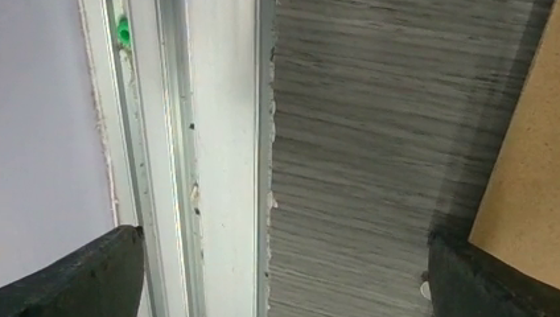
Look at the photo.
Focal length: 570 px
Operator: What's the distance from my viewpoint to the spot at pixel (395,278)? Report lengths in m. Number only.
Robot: 0.161
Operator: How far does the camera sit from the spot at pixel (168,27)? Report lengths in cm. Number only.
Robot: 16.4
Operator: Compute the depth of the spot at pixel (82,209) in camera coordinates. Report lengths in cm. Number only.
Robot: 24.0
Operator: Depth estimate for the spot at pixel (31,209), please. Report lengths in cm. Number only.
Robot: 20.9
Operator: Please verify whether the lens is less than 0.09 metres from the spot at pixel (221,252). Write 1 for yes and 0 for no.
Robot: 0
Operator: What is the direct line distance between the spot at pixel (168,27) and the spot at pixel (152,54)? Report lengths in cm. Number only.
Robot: 1.3
